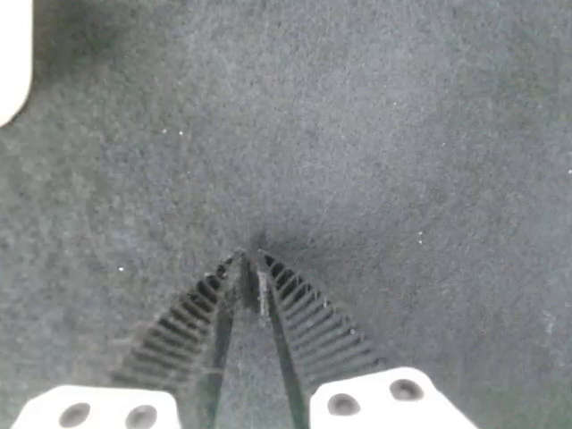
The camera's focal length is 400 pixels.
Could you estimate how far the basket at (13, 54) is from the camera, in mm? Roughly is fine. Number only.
109
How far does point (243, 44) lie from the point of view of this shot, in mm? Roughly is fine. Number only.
119
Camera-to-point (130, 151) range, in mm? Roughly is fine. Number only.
119
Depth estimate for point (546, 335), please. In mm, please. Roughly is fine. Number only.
137
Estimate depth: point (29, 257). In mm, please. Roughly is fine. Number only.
119
